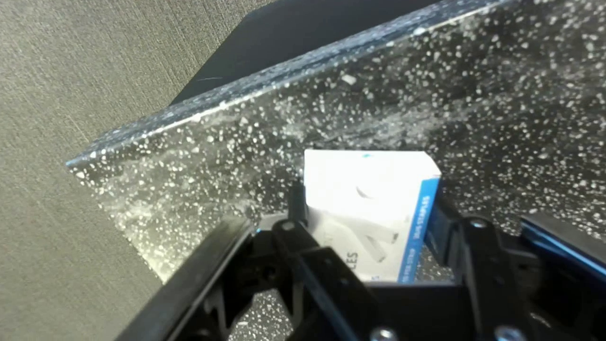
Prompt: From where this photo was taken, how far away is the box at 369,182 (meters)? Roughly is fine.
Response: 0.15

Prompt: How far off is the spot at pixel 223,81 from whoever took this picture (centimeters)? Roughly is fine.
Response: 27

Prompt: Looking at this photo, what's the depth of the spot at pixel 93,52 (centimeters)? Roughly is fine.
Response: 95

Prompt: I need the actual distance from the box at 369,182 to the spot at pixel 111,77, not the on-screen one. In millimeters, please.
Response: 1041

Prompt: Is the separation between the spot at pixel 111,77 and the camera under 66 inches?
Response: Yes.

